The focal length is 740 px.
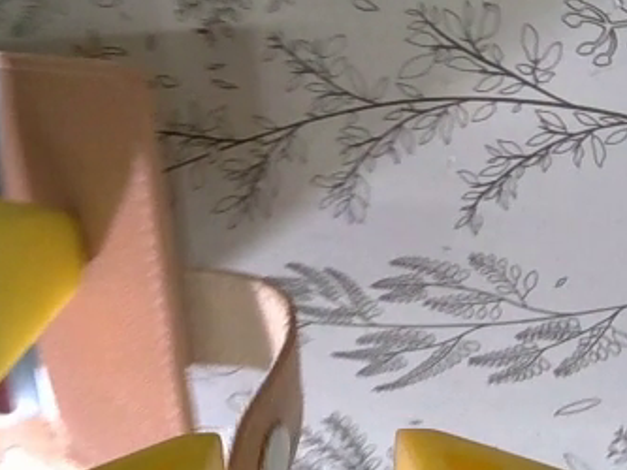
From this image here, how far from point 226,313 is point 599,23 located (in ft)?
0.353

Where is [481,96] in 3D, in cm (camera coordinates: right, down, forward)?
(3.7, -3.1, 16.2)

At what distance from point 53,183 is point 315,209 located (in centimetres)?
6.1

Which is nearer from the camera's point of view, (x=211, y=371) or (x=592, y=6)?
(x=592, y=6)

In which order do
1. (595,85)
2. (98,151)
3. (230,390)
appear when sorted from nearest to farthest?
(98,151)
(595,85)
(230,390)

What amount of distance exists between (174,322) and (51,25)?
8.1cm

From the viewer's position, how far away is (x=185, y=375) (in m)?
0.155

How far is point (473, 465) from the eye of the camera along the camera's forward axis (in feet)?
0.268

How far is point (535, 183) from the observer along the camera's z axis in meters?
0.166

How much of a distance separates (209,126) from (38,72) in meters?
0.044

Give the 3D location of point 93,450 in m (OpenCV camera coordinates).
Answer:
(-0.053, 0.052, 0.179)

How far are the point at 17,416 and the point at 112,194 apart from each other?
0.352 feet

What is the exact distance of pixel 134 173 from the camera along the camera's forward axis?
128 mm

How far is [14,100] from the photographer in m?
0.157

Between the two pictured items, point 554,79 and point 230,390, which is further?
point 230,390

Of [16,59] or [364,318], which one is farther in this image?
[364,318]

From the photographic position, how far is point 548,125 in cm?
16.1

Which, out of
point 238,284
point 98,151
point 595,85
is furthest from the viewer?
point 238,284

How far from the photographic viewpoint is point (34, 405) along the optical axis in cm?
20.6

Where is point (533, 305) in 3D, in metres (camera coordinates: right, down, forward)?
(0.052, 0.016, 0.176)

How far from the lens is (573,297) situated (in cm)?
17.4

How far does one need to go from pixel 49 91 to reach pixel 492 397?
0.126 meters

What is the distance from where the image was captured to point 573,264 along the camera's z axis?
17.1 cm
